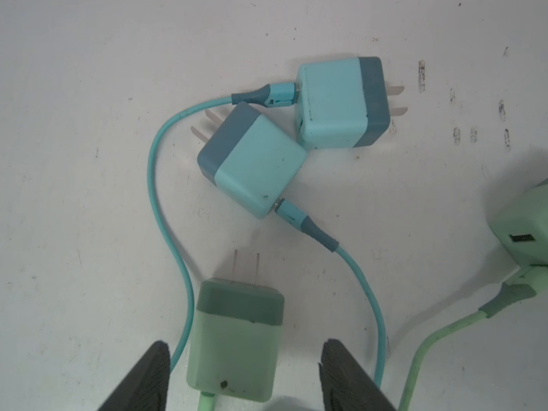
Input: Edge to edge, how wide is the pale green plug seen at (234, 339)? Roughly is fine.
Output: 0.04 meters
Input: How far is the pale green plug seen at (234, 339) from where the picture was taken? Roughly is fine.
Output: 0.12 meters
